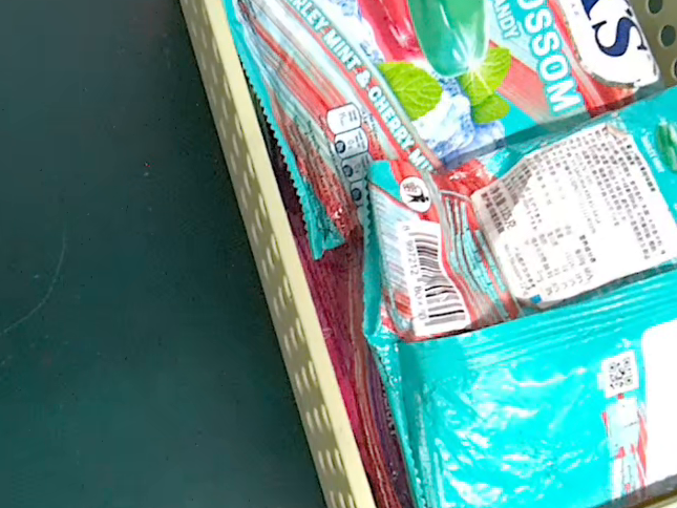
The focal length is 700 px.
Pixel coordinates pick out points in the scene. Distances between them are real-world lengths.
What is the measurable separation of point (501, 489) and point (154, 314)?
0.483 feet

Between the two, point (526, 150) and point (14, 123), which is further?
point (14, 123)

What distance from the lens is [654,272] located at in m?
0.26

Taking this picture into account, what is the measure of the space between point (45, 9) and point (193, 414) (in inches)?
7.02

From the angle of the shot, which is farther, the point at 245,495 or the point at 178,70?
the point at 178,70

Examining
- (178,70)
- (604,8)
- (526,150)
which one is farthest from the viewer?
(178,70)

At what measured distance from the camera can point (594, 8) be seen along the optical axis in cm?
28.8

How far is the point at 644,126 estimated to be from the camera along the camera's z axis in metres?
0.27

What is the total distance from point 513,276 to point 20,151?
0.663ft

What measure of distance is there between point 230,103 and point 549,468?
0.16 metres

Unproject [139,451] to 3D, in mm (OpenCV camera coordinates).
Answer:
(-81, 74, 268)

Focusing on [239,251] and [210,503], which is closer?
[210,503]

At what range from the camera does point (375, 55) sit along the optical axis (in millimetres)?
267

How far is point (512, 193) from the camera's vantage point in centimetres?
25.8

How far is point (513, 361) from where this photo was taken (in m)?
0.23

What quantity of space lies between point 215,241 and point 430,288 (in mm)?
106

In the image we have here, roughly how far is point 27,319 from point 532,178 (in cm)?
19.7

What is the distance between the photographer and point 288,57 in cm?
26.1

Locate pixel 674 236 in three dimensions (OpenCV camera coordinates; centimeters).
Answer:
(11.0, -0.3, 25.9)

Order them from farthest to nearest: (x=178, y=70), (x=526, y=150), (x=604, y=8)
(x=178, y=70) > (x=604, y=8) > (x=526, y=150)

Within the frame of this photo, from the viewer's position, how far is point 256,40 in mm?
265

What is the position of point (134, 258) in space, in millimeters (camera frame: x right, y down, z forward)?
(-87, 2, 289)

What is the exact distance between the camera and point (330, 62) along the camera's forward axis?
0.26m
